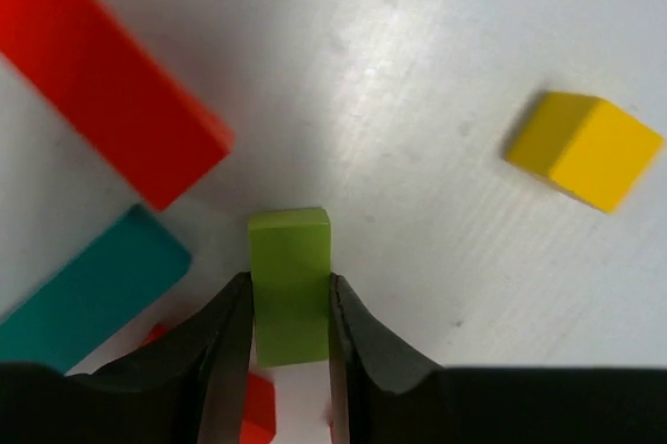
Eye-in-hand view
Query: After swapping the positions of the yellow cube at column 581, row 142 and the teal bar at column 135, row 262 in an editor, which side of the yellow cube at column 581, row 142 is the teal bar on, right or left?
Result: Right
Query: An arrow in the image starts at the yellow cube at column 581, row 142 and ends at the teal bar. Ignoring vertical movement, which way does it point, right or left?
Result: Left
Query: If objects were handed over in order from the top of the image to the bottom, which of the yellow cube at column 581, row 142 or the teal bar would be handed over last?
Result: The teal bar
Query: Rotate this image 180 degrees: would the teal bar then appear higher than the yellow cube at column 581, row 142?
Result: Yes
